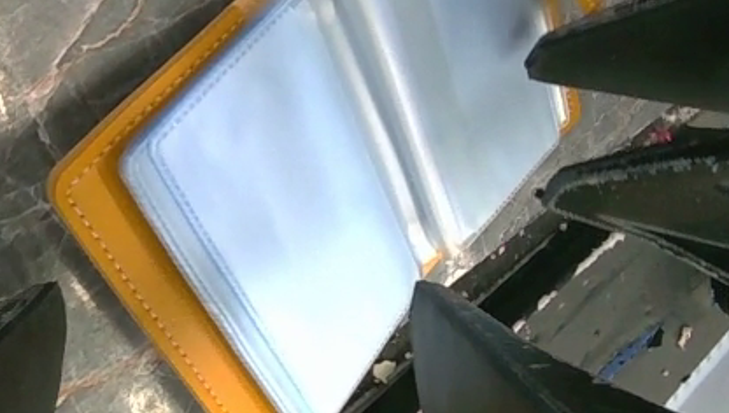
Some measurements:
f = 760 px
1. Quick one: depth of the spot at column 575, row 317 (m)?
0.306m
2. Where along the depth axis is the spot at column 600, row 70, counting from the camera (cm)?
21.6cm
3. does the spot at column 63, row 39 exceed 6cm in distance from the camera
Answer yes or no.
yes
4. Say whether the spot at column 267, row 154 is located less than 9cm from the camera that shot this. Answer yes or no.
no
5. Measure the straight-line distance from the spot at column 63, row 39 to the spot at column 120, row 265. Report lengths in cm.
4.5cm
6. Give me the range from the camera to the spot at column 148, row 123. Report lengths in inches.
5.4in
